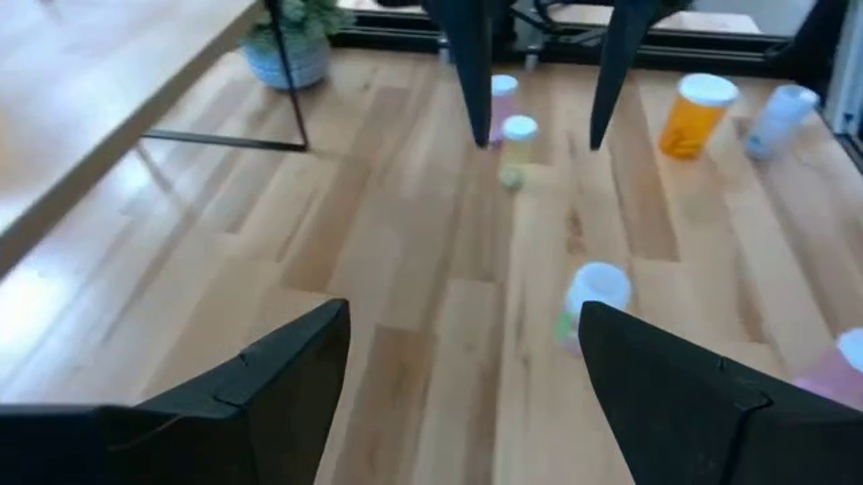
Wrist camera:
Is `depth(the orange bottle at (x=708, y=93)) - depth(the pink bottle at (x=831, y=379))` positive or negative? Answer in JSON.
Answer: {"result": "positive"}
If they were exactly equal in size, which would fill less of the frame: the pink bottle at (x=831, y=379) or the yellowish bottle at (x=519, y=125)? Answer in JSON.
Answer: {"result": "the yellowish bottle"}
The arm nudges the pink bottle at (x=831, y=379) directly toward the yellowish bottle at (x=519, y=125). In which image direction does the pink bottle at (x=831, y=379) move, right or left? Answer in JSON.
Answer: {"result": "left"}
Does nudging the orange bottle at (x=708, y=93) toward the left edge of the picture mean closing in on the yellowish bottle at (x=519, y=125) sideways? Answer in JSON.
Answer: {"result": "yes"}
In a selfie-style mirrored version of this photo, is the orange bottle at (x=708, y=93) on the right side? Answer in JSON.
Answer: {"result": "no"}
